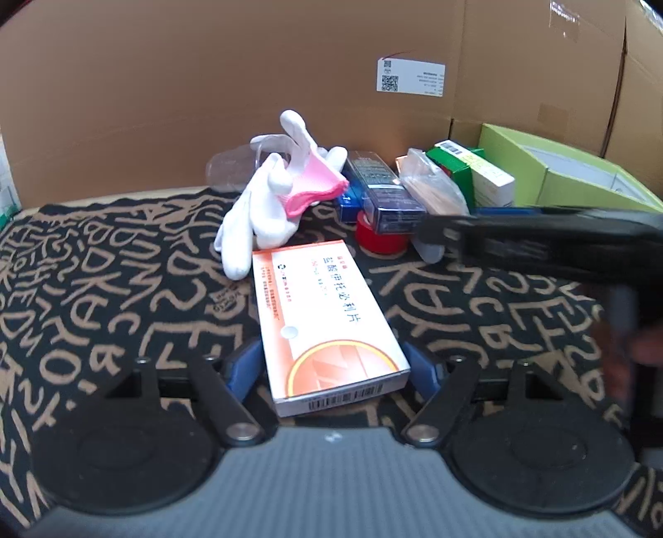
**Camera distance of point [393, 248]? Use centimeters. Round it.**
around 25 cm

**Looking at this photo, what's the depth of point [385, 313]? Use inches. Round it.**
around 8 in

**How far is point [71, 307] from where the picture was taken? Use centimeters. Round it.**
around 17 cm

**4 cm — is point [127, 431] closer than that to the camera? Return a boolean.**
false

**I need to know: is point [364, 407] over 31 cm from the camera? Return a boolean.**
false

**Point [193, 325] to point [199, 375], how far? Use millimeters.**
around 104 mm

